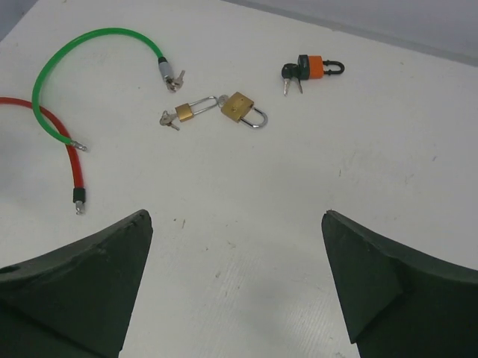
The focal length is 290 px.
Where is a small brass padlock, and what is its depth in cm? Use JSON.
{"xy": [236, 106], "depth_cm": 51.4}
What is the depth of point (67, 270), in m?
0.08
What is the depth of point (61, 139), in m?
0.53
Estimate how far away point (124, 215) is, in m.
0.48
